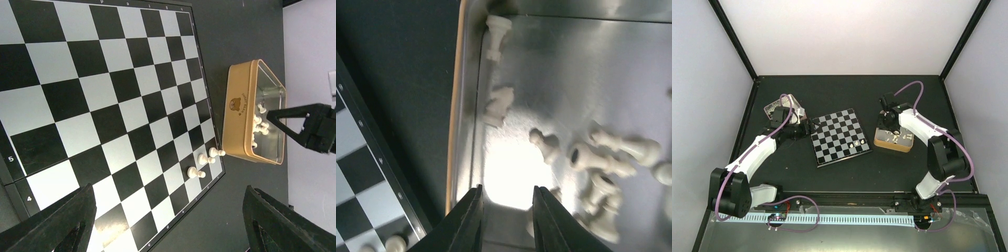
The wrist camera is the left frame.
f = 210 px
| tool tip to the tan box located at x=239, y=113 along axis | 10.7 inches |
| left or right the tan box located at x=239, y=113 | Right |
